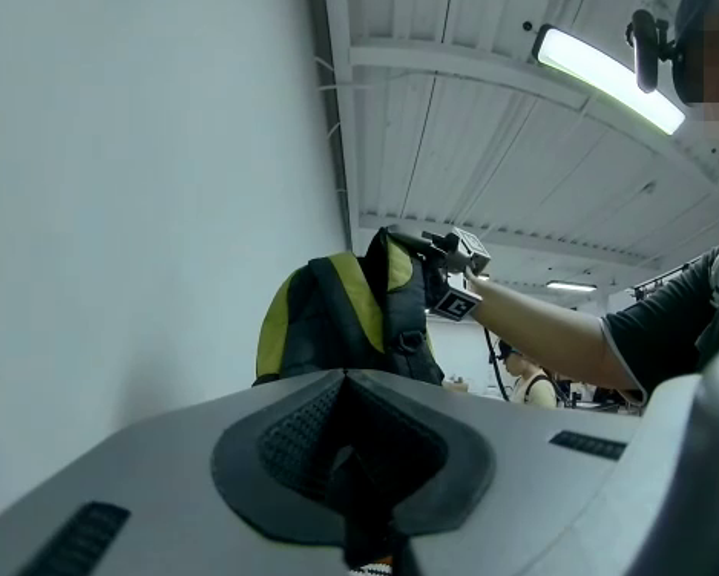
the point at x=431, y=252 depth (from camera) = 37 centimetres
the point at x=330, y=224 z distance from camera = 201 centimetres
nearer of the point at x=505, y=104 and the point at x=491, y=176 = the point at x=505, y=104
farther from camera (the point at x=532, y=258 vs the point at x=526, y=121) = the point at x=532, y=258
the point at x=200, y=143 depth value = 37 centimetres
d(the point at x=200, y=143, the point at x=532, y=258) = 425 centimetres
